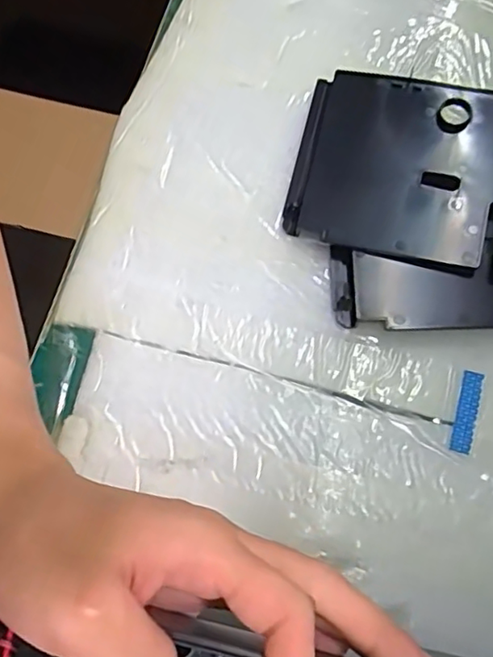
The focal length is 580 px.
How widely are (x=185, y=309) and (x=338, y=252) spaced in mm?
104

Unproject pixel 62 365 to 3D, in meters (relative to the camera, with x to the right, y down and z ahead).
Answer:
(-0.113, 0.024, 0.362)

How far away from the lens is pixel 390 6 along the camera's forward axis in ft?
1.428

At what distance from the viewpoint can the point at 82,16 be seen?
123.4cm

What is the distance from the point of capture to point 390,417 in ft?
1.105

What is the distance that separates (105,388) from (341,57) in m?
0.280

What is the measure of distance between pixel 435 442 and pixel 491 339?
7.0cm

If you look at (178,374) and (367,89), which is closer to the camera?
(178,374)

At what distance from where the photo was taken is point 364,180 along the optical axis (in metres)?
0.379

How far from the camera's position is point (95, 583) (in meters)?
0.171

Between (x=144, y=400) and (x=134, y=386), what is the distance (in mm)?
11

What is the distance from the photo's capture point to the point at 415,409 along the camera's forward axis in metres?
0.339

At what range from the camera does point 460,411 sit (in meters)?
0.338

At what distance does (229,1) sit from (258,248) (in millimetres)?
201

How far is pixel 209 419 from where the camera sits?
0.343 meters

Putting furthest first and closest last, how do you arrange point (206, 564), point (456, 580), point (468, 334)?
point (468, 334) → point (456, 580) → point (206, 564)

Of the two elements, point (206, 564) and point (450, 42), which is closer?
point (206, 564)

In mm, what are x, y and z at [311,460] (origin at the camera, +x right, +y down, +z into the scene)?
(37, 77, 331)

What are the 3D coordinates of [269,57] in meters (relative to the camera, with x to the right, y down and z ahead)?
(0.017, -0.191, 0.424)

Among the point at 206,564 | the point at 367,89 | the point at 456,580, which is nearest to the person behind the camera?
the point at 206,564

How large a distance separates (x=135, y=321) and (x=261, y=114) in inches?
6.76

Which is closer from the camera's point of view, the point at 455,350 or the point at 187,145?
the point at 455,350

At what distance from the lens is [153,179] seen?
398 millimetres
